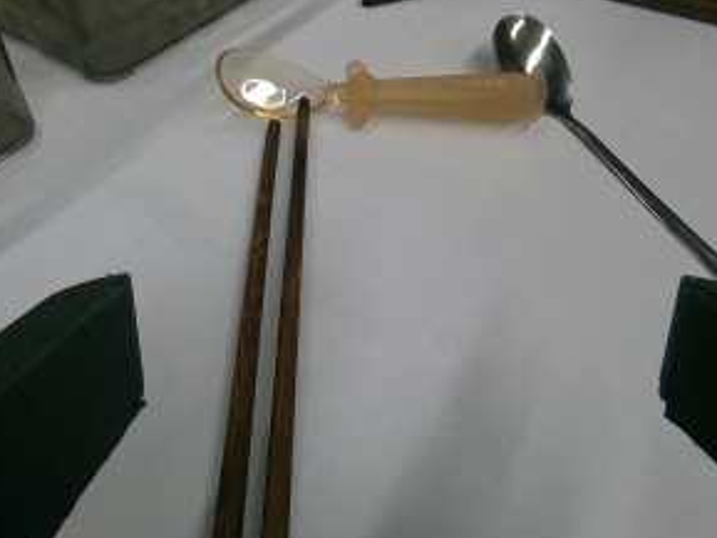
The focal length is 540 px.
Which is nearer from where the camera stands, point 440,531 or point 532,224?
point 440,531

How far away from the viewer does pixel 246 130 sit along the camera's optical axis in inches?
7.93

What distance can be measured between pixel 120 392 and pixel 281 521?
6.1 centimetres

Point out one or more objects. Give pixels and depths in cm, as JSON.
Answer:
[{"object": "brown chopsticks", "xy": [291, 321], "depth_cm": 15.2}]

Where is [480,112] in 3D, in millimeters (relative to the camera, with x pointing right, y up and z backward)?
(49, 63, -216)

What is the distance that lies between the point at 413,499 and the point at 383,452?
1.3cm

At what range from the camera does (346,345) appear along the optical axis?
153 mm

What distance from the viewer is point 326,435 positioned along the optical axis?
13.8 cm

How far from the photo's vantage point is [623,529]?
0.439 ft

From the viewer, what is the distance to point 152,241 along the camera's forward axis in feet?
0.542

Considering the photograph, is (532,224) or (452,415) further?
(532,224)

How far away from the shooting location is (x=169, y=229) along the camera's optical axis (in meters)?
0.169

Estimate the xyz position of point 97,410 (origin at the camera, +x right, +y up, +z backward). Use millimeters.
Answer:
(-35, -19, -73)

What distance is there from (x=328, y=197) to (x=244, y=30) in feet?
0.350

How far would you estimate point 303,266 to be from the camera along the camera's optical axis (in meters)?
0.168

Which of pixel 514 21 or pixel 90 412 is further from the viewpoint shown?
pixel 514 21

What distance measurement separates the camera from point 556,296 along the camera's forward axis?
0.175 metres
